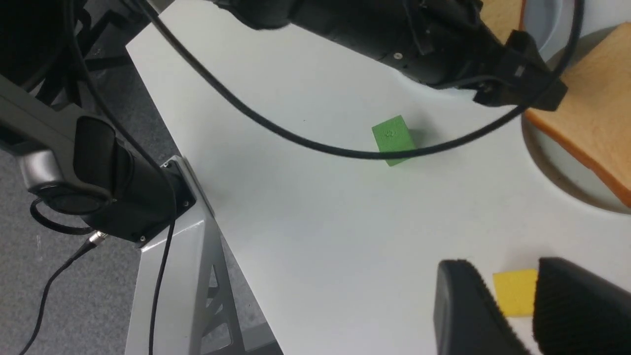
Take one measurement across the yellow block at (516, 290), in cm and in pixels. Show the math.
Actual size ≈ 3.6 cm
Opposite edges: (515, 271), (518, 316)
Size in pixels = √((518 - 515)² + (316 - 271)²) = 45 px
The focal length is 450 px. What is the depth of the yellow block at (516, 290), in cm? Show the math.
Depth = focal length · actual size / size in pixels = 450 · 3.6 / 45 = 36.0 cm
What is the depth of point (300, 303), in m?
0.482
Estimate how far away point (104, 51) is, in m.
1.958
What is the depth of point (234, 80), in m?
0.643
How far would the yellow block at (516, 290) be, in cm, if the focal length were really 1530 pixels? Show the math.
Depth = focal length · actual size / size in pixels = 1530 · 3.6 / 45 = 122.4 cm
